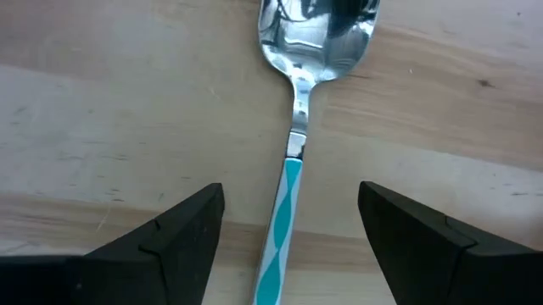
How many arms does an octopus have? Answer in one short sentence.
An octopus has eight arms.
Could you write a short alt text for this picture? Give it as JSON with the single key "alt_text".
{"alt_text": "A metal spoon with a teal-and-white patterned handle lies on a wooden surface between two black gripper fingers."}
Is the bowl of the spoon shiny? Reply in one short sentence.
Yes, the spoon's bowl is shiny and reflective.
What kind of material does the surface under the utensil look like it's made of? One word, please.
Wood
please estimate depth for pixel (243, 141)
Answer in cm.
11.6 cm.
